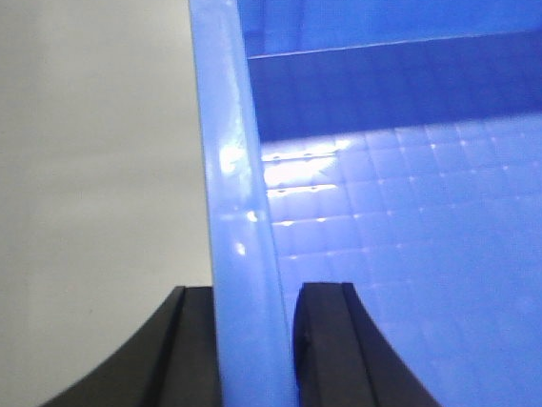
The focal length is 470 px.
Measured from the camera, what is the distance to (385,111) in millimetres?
319

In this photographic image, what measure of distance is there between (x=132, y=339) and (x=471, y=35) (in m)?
0.345

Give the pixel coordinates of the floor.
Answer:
(67, 161)

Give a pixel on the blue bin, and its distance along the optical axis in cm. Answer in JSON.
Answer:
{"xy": [237, 209], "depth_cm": 12.5}

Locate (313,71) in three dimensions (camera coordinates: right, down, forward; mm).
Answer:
(30, -92, 328)

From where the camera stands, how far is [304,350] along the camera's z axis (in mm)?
94

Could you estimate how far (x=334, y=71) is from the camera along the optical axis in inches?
12.92

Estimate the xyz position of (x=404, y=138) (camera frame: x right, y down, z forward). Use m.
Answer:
(0.087, -0.043, 0.311)

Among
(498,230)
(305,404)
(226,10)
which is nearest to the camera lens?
(305,404)

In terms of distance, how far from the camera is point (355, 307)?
100 mm

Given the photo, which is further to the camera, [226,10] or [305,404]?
[226,10]

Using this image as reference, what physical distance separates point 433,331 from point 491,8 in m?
0.222

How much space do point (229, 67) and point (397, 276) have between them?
16.5cm

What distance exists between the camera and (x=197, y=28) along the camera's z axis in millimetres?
170

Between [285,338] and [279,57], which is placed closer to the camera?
[285,338]

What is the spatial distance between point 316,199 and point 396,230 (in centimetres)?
5.0

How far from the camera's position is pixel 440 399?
24.5 cm

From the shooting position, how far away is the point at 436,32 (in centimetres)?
33.9

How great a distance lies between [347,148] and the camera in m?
0.306
